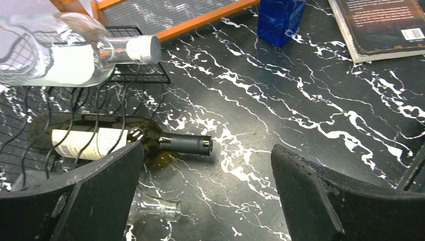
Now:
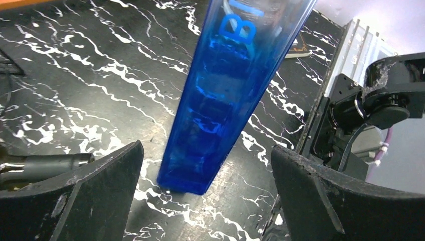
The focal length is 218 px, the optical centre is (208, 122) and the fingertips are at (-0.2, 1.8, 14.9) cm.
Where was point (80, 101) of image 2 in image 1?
[203, 100]
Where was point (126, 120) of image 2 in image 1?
[235, 116]
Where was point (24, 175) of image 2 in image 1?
[171, 146]
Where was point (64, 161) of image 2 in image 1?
[194, 139]
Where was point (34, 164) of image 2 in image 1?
[176, 139]
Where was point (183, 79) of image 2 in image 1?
[285, 83]
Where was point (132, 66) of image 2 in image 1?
[242, 73]
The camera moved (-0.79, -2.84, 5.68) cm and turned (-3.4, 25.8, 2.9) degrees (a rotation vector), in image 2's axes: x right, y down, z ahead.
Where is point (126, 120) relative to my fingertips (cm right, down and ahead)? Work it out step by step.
Match in image 1: (235, 116)
Lens distortion: small
Corrected for the turn = (235, 116) rotated by (3.4, -25.8, -2.9) degrees = (133, 103)
Parallax in y = 103 - 120 = -17 px
Pixels from centre = 103 - 122 = -19 px
Depth = (focal length × move down - pixels from centre × move ahead) / parallax = (218 × (-2.84) - (-19) × 5.68) / (-17) = (-619.12 - (-107.92)) / (-17) = -511.2 / (-17) = 30.1 cm
Right of the camera = (x - centre x) × depth / focal length = (126 - 208) × 30.1 / 218 = -11.3 cm
Down from the camera = (y - centre y) × depth / focal length = (120 - 122) × 30.1 / 218 = -0.3 cm
From the fingertips = (right, down, depth) - fingertips = (-11.3, -0.3, 30.1) - (-0.2, 1.8, 14.9) = (-11.1, -2.1, 15.2) cm
Between the fingers? no
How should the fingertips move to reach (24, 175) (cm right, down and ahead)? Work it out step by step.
Match in image 1: (171, 146)
Lens distortion: small
Corrected for the turn = (171, 146) rotated by (3.4, -25.8, -2.9) degrees = (55, 141)
Parallax in y = 141 - 175 = -34 px
Pixels from centre = 141 - 122 = 19 px
Depth = (focal length × move down - pixels from centre × move ahead) / parallax = (218 × (-2.84) - 19 × 5.68) / (-34) = (-619.12 - 107.92) / (-34) = -727.04 / (-34) = 21.4 cm
Right of the camera ≈ -18.4 cm
Down from the camera ≈ 5.3 cm
From the fingertips = (right, down, depth) - fingertips = (-18.4, 5.3, 21.4) - (-0.2, 1.8, 14.9) = (-18.2, 3.5, 6.5) cm
Between the fingers? no
